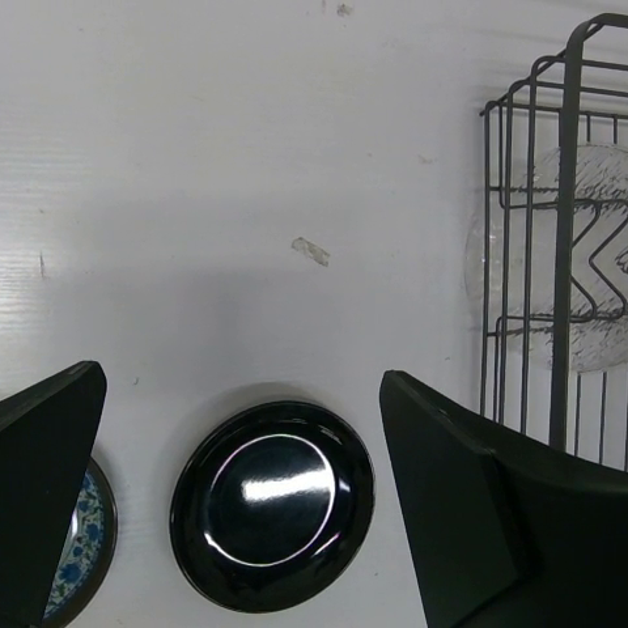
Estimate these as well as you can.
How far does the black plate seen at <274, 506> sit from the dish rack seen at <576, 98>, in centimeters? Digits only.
31.3
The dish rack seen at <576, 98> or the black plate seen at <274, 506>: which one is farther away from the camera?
black plate
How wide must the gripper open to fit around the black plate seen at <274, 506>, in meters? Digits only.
0.149
